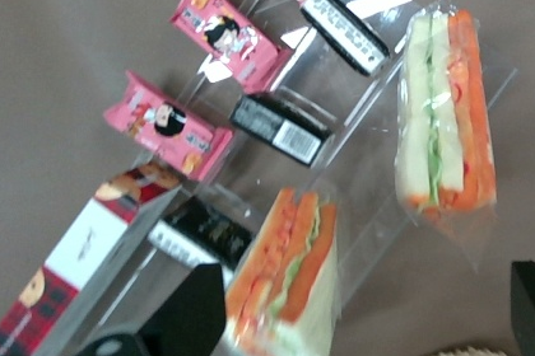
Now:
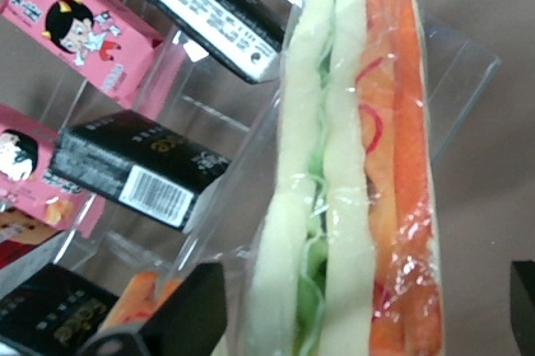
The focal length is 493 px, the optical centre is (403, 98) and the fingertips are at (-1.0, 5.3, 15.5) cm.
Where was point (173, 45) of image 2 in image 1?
[302, 50]
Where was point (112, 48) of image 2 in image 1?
[249, 51]
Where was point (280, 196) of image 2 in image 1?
[413, 119]
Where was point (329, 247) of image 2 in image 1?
[439, 143]
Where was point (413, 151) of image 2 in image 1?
[478, 105]
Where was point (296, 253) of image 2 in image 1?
[425, 143]
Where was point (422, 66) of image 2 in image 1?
[480, 65]
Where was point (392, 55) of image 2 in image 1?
[466, 58]
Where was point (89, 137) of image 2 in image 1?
[258, 102]
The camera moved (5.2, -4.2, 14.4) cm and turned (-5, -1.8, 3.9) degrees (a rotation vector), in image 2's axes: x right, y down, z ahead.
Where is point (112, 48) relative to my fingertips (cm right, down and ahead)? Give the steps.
Same point in image 1: (249, 51)
Lens distortion: small
With the camera's turn undone = (249, 51) rotated by (5, 1.8, -3.9) degrees = (260, 18)
Disparity in x = 260 - 112 = 148 px
Pixels from centre = 260 - 403 = -143 px
Depth = (focal length * move right - pixels from centre * move ahead) / disparity = (493 * 5.2 - (-143) * 14.4) / 148 = (2563.6 - (-2059.2)) / 148 = 4622.8 / 148 = 31.2 cm
Right of the camera: about -18.6 cm
Down from the camera: about -3.2 cm
From the fingertips = (right, down, depth) - fingertips = (-18.6, -3.2, 31.2) - (-1.0, 5.3, 15.5) = (-17.6, -8.5, 15.7) cm
Between the fingers? no
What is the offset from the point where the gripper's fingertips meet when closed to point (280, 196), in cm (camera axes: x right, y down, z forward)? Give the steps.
Same point in image 1: (413, 119)
Lens distortion: small
With the camera's turn undone = (413, 119) rotated by (5, 1.8, -3.9) degrees = (428, 75)
Disparity in x = 428 - 280 = 148 px
Pixels from centre = 428 - 403 = 25 px
Depth = (focal length * move right - pixels from centre * move ahead) / disparity = (493 * 5.2 - 25 * 14.4) / 148 = (2563.6 - 360) / 148 = 2203.6 / 148 = 14.9 cm
Right of the camera = (x - centre x) * depth / focal length = (280 - 403) * 14.9 / 493 = -3.7 cm
Down from the camera = (y - centre y) * depth / focal length = (196 - 98) * 14.9 / 493 = 3.0 cm
From the fingertips = (right, down, depth) - fingertips = (-3.7, 3.0, 14.9) - (-1.0, 5.3, 15.5) = (-2.7, -2.3, -0.6) cm
Between the fingers? no
